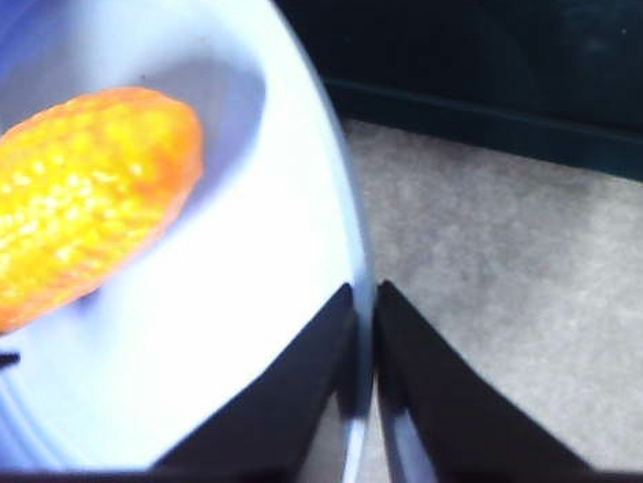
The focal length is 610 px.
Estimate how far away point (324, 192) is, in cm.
13.5
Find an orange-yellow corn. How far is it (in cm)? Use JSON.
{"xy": [34, 219], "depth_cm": 13.4}
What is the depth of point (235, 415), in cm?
7.5
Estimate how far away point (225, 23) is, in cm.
14.3
